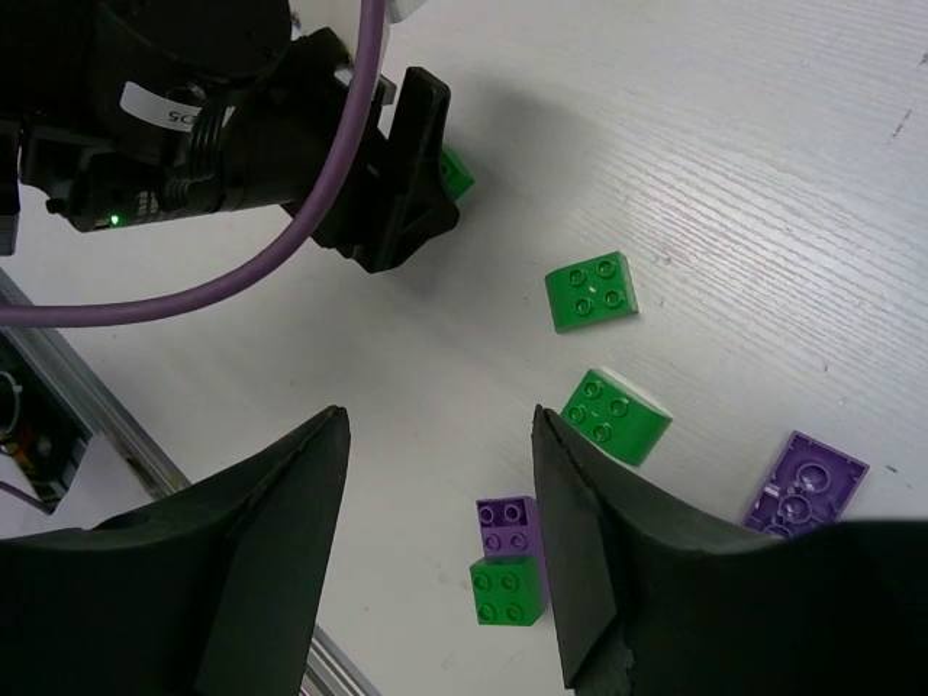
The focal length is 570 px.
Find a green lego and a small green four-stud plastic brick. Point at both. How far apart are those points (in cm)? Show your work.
Green lego: at (590, 290), depth ≈ 29.7 cm
Small green four-stud plastic brick: at (508, 583), depth ≈ 29.9 cm
Gap across the image ≈ 16.0 cm
Depth gap = 29.9 - 29.7 = 0.2 cm
Total distance = sqrt(gap across the image^2 + depth gap^2) = sqrt(16.0^2 + 0.2^2) = 16.0 cm
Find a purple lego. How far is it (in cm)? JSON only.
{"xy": [814, 479], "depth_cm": 24.9}
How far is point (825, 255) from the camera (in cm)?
26.6
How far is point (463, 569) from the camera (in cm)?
35.4
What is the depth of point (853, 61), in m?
0.263
